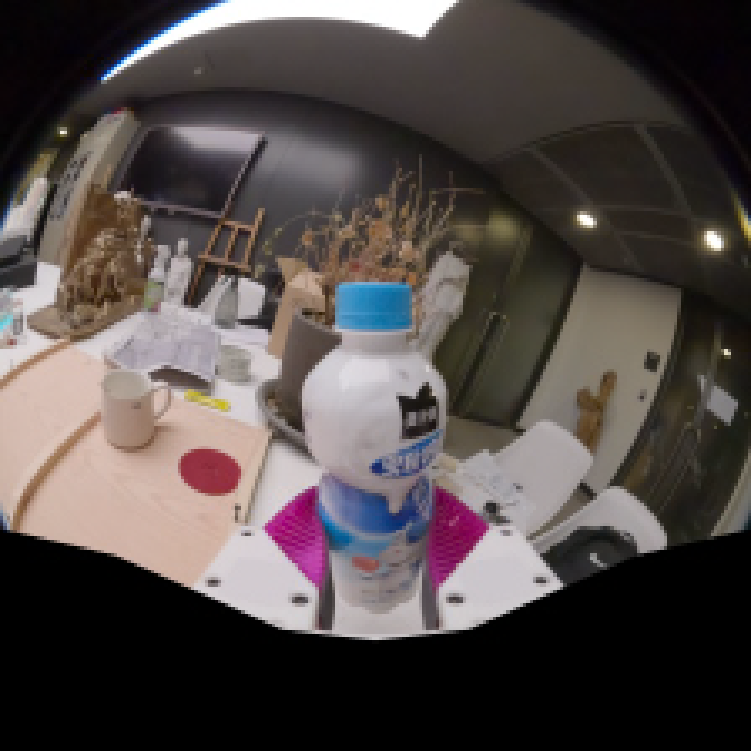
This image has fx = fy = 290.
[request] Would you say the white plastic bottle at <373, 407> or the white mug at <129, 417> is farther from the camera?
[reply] white mug
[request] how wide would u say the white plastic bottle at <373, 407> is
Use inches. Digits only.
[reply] 1.7
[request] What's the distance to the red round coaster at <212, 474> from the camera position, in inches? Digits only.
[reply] 12.7
